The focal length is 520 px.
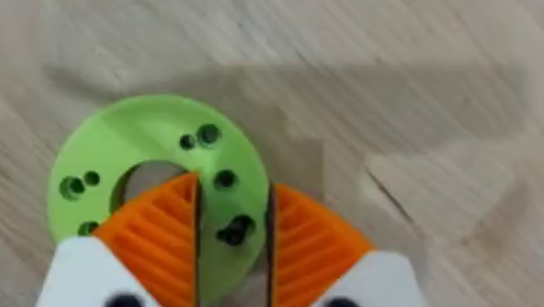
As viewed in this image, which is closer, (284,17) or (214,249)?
(214,249)

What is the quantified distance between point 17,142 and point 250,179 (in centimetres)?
10.3

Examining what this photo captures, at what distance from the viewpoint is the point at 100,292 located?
0.137m

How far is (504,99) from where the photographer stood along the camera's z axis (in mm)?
238

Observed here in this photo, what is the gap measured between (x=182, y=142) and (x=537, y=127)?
15.4 centimetres

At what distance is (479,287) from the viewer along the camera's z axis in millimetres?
239

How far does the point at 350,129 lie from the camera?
0.761 feet

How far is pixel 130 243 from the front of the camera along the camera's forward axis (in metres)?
0.161

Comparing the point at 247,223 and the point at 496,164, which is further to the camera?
the point at 496,164

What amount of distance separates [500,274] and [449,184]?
0.046 meters

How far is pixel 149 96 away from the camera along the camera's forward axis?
0.667 feet

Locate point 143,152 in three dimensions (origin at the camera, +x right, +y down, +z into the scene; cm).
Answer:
(-5.1, -0.1, 20.5)

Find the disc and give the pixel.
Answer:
[153,180]

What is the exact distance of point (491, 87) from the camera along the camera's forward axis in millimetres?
237

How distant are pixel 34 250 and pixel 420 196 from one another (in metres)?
0.171

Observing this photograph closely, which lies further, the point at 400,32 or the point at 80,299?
the point at 400,32

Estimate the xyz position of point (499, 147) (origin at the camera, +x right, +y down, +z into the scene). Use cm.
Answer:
(9.8, -0.2, 23.8)

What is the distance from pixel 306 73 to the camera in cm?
23.0
